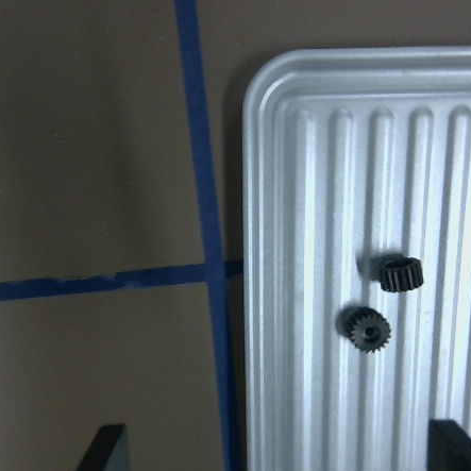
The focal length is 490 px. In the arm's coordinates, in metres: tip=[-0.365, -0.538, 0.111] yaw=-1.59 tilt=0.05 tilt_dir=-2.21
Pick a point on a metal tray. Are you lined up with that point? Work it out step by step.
Metal tray: pixel (433, 154)
Spot straight below the gripper: (252, 331)
Error right in the picture ≈ 0.096 m
Error up in the picture ≈ 0.093 m
Picture right, in the arm's axes = (cos(yaw), sin(yaw)) = (cos(-1.59), sin(-1.59)) = (-0.019, -1.000)
Picture up, in the arm's axes = (-sin(yaw), cos(yaw)) = (1.000, -0.019)
Move = error right · picture right + error up · picture up = 0.096 · (-0.019, -1.000) + 0.093 · (1.000, -0.019) = (0.091, -0.098) m
Target = tip + move = (-0.365, -0.538) + (0.091, -0.098) = (-0.274, -0.636) m
Length of the move = √(0.091² + (-0.098)²) = 0.134 m
Lined up (within 0.02 m)? 0.134 ≥ 0.02, so no
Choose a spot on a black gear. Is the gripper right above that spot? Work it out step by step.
Black gear: pixel (367, 329)
Spot straight below the gripper: (252, 331)
Error right in the picture ≈ 0.062 m
Error up in the picture ≈ 0.000 m
Picture right, in the arm's axes = (cos(yaw), sin(yaw)) = (cos(-1.59), sin(-1.59)) = (-0.019, -1.000)
Picture up, in the arm's axes = (-sin(yaw), cos(yaw)) = (1.000, -0.019)
Move = error right · picture right + error up · picture up = 0.062 · (-0.019, -1.000) + 0.000 · (1.000, -0.019) = (-0.001, -0.062) m
Target = tip + move = (-0.365, -0.538) + (-0.001, -0.062) = (-0.366, -0.600) m
Length of the move = √((-0.001)² + (-0.062)²) = 0.062 m
Lined up (within 0.02 m)? 0.062 ≥ 0.02, so no
